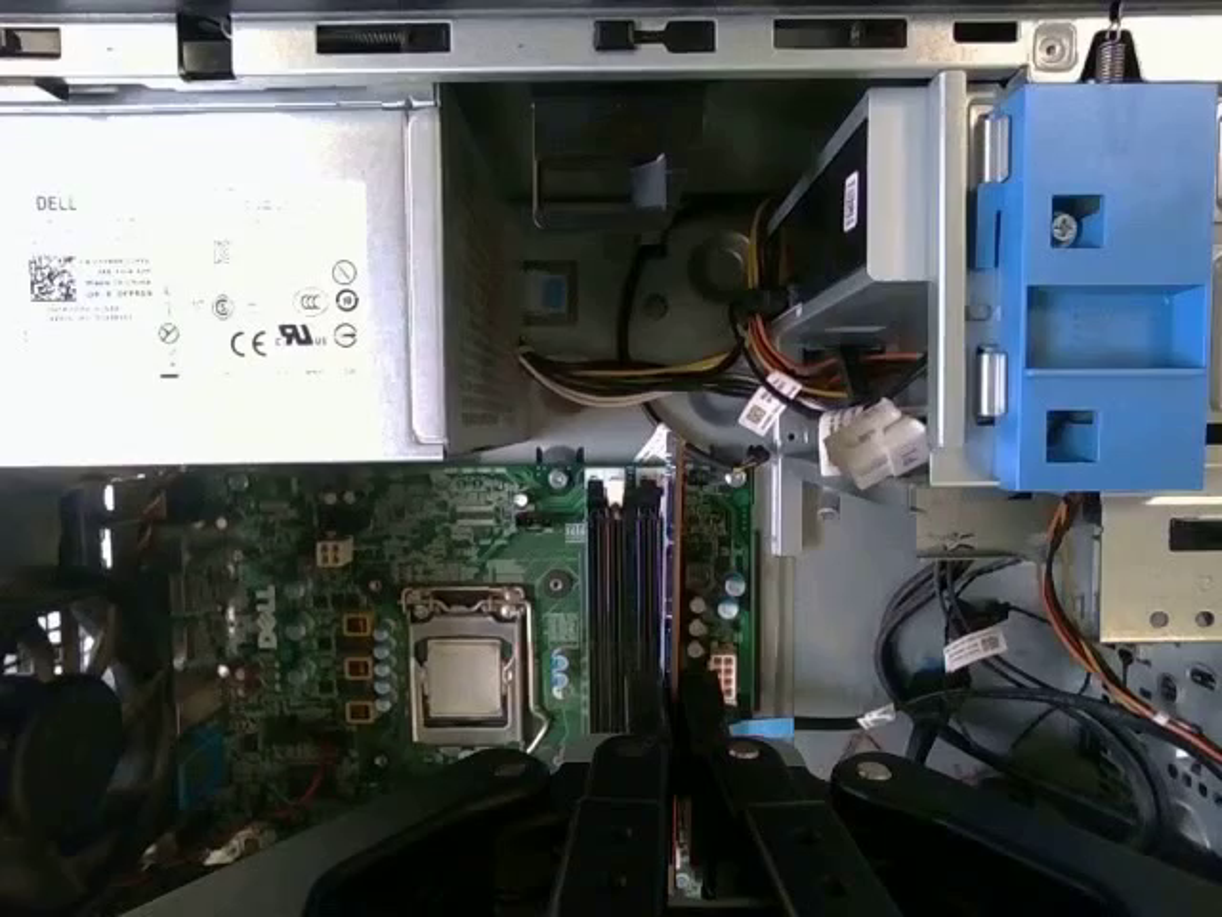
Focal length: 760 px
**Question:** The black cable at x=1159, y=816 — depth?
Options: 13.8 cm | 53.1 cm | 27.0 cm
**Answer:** 27.0 cm

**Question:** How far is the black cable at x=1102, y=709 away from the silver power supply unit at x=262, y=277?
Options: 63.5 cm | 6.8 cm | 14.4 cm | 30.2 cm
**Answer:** 30.2 cm

